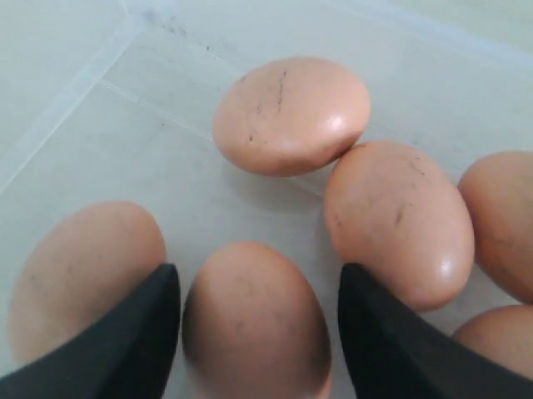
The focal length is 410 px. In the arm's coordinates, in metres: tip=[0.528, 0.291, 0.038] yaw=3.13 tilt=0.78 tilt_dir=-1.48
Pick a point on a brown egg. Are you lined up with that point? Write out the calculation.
Brown egg: pixel (295, 114)
Going straight down, the gripper lands at: (263, 290)
Error right in the image ≈ 0.010 m
Error up in the image ≈ 0.053 m
Image right, in the arm's axes = (cos(yaw), sin(yaw)) = (cos(3.13), sin(3.13)) = (-1.000, 0.012)
Image up, in the arm's axes = (-sin(yaw), cos(yaw)) = (-0.012, -1.000)
Move = error right × image right + error up × image up = 0.010 × (-1.000, 0.012) + 0.053 × (-0.012, -1.000) = (-0.011, -0.053) m
New position = tip + move = (0.528, 0.291) + (-0.011, -0.053) = (0.517, 0.238) m
Distance to move = √((-0.011)² + (-0.053)²) = 0.054 m
Lined up (within 0.02 m)? 0.054 ≥ 0.02, so no
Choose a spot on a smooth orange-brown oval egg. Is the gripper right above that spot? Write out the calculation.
Smooth orange-brown oval egg: pixel (496, 184)
Going straight down, the gripper lands at: (263, 290)
Error right in the image ≈ 0.070 m
Error up in the image ≈ 0.030 m
Image right, in the arm's axes = (cos(yaw), sin(yaw)) = (cos(3.13), sin(3.13)) = (-1.000, 0.012)
Image up, in the arm's axes = (-sin(yaw), cos(yaw)) = (-0.012, -1.000)
Move = error right × image right + error up × image up = 0.070 × (-1.000, 0.012) + 0.030 × (-0.012, -1.000) = (-0.070, -0.029) m
New position = tip + move = (0.528, 0.291) + (-0.070, -0.029) = (0.458, 0.262) m
Distance to move = √((-0.070)² + (-0.029)²) = 0.076 m
Lined up (within 0.02 m)? 0.076 ≥ 0.02, so no
